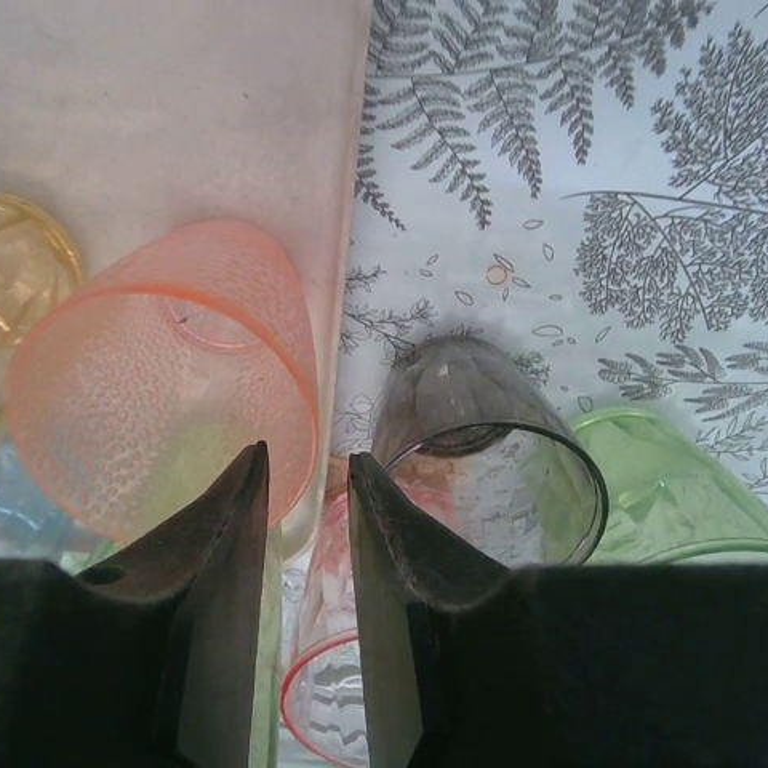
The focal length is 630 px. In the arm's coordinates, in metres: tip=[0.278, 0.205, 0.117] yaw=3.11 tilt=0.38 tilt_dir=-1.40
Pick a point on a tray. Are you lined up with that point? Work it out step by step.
Tray: pixel (42, 96)
Where the gripper would land: (332, 307)
Gap right in the picture ≈ -0.097 m
Gap up in the picture ≈ 0.073 m
Picture right, in the arm's axes = (cos(yaw), sin(yaw)) = (cos(3.11), sin(3.11)) = (-1.000, 0.032)
Picture up, in the arm's axes = (-sin(yaw), cos(yaw)) = (-0.032, -1.000)
Move = gap right * picture right + gap up * picture up = -0.097 * (-1.000, 0.032) + 0.073 * (-0.032, -1.000) = (0.095, -0.076) m
New position = tip + move = (0.278, 0.205) + (0.095, -0.076) = (0.373, 0.129) m
Distance to move = sqrt(0.095^2 + (-0.076)^2) = 0.122 m
Lined up (within 0.02 m)? 0.122 >= 0.02, so no
